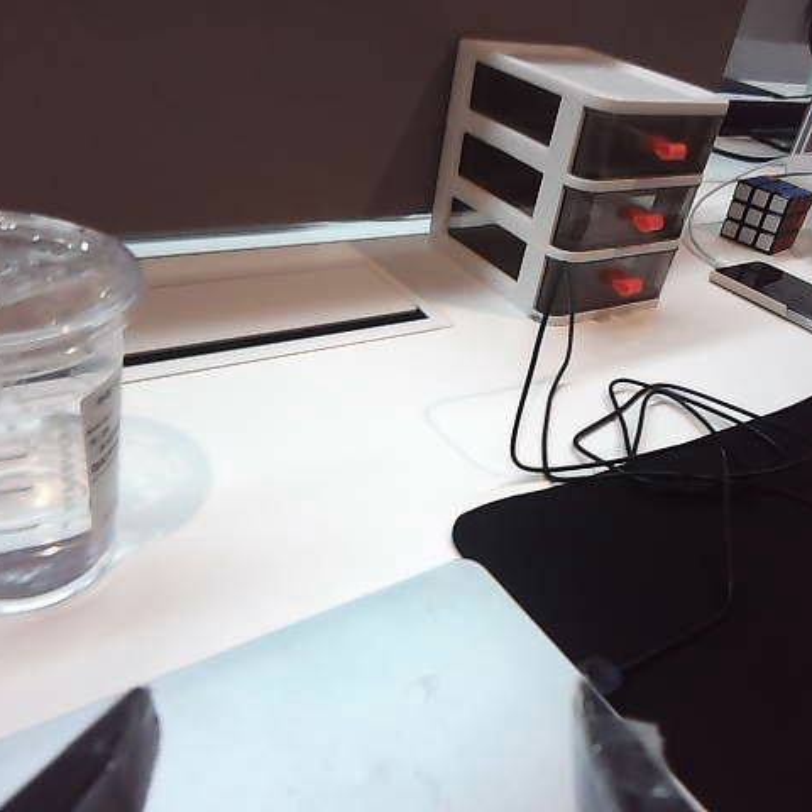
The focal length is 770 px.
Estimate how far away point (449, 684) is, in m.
0.261
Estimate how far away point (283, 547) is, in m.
0.330
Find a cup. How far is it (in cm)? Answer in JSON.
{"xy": [4, 303], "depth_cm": 23.5}
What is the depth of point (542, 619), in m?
0.309
